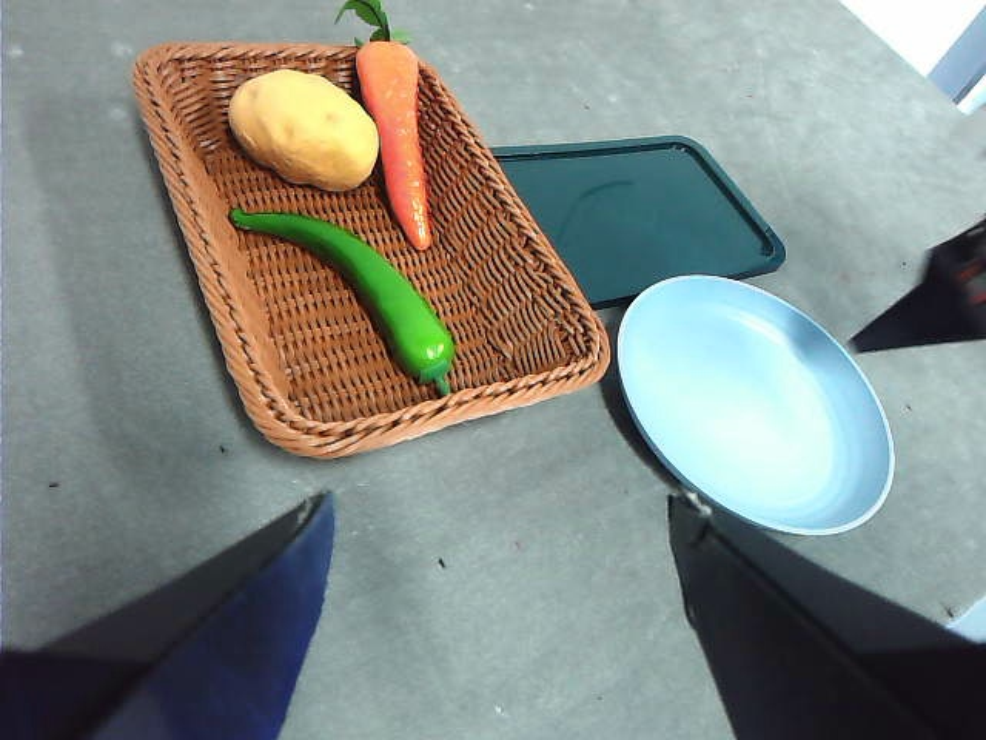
How do I get my jaws over to the carrot at (398, 125)? Need all three directions. I need it in m. 0.068 meters to the left, 0.062 meters up and 0.360 meters forward in the gripper frame.
Is the pepper at (362, 284) still farther away than 0.2 meters along the line the tool tip is pointing? Yep
For the next grasp on the potato at (304, 130), shift left or shift right? That's left.
Could you work out how far sideways the hand needs to shift to line up with the pepper at (362, 284) in m? My estimate is 0.080 meters to the left.
How far ahead of the fingertips, in the direction they point, is the plate at (840, 480) in m? 0.289 meters more.
What's the forward offset of the potato at (304, 130) from the fingertips along the tool axis in m? 0.322 meters ahead.
What is the up/down distance the TCP must travel in the tool frame to align with the potato at (304, 130) in m? 0.060 meters up in the wrist view.
